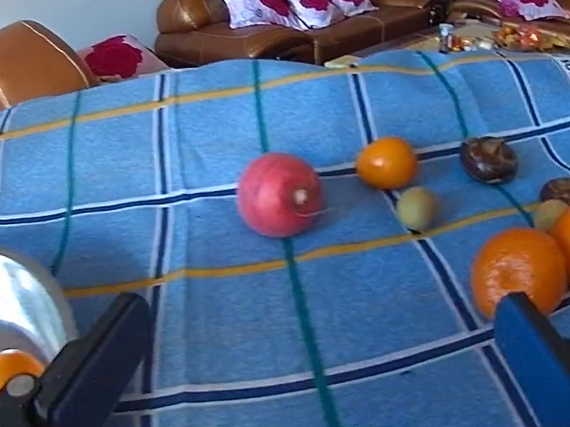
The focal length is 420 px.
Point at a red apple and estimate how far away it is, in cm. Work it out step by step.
Pixel: (279, 195)
Edges: (236, 195), (323, 195)
Size in the image = 323 - 236 = 87 px
Real size ≈ 5.0 cm
Distance = focal length * real size / size in the image = 420 * 5.0 / 87 = 24.1 cm
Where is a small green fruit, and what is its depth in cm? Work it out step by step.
Pixel: (416, 207)
Edges: (406, 227), (425, 189)
Size in the image = sqrt((425 - 406)^2 + (227 - 189)^2) = 42 px
Real size ≈ 2.6 cm
Distance = focal length * real size / size in the image = 420 * 2.6 / 42 = 26.0 cm
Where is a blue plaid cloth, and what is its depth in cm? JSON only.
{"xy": [212, 346], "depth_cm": 17.7}
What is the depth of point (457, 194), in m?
0.274
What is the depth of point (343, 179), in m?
0.291
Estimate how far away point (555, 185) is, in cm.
24.3
